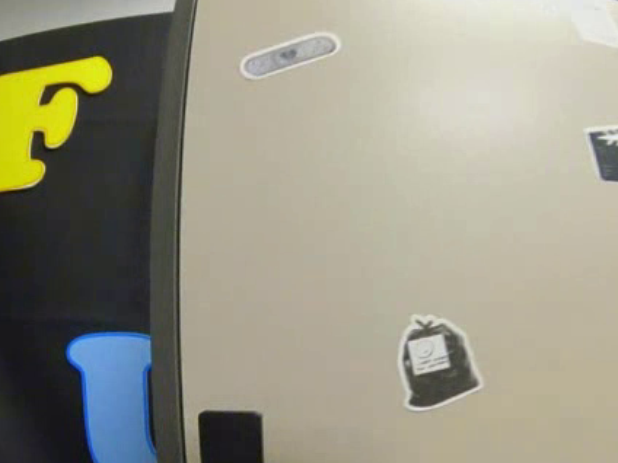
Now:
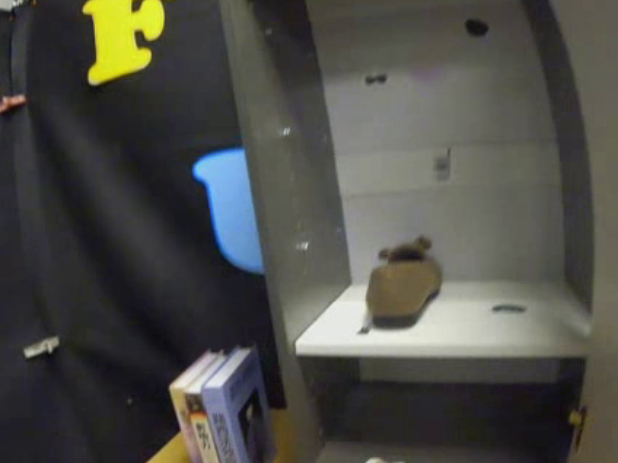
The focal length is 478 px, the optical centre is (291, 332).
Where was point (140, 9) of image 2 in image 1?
[51, 102]
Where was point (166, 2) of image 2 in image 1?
[85, 98]
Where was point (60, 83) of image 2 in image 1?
out of view
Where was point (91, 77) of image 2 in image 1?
out of view
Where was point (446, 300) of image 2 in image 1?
out of view
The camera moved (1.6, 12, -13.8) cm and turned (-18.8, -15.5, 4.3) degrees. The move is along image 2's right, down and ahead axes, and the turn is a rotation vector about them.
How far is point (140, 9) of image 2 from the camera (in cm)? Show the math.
In image 1: (51, 102)
Lens distortion: too large to triangulate
Depth ≈ 71.9 cm
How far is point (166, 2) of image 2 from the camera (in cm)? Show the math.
In image 1: (85, 98)
Lens distortion: too large to triangulate
Depth ≈ 71.0 cm
